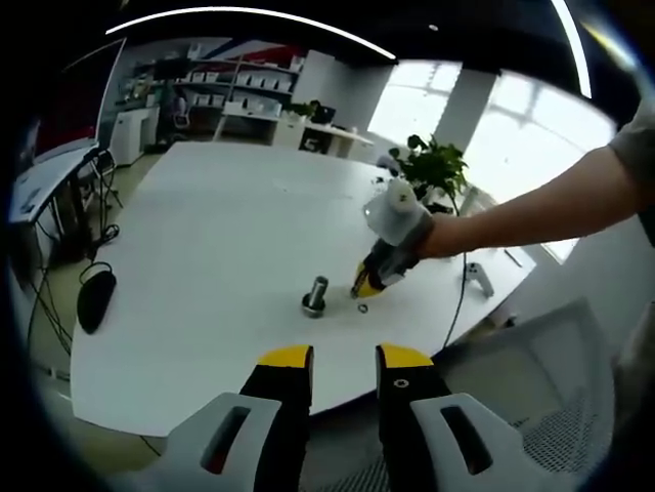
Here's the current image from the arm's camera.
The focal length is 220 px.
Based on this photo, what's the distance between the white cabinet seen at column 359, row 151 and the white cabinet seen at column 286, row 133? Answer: 51.3 inches
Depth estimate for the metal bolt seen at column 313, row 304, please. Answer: 12.3 inches
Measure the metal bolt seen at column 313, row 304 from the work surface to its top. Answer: 2.6 inches
